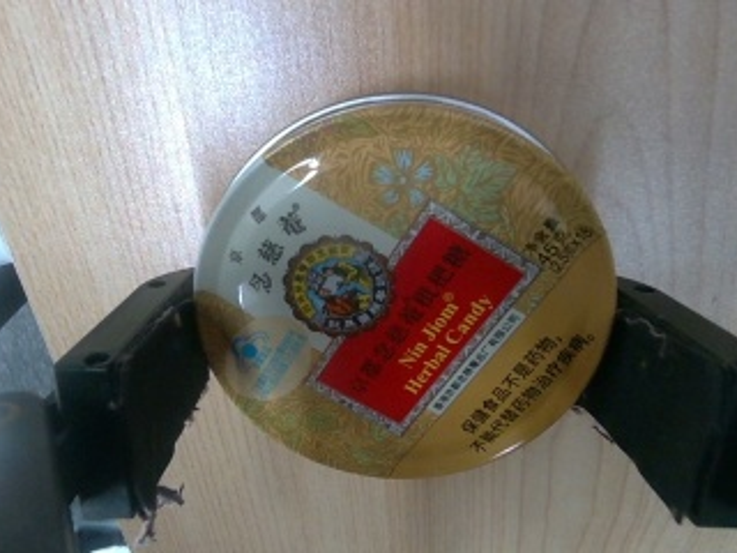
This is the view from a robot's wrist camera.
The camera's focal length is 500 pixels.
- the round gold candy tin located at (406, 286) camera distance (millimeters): 73
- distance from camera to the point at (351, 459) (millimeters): 85
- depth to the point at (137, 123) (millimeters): 92
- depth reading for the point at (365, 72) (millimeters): 88
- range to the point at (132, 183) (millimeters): 97
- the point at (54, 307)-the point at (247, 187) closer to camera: point at (247, 187)
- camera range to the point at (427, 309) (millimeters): 75
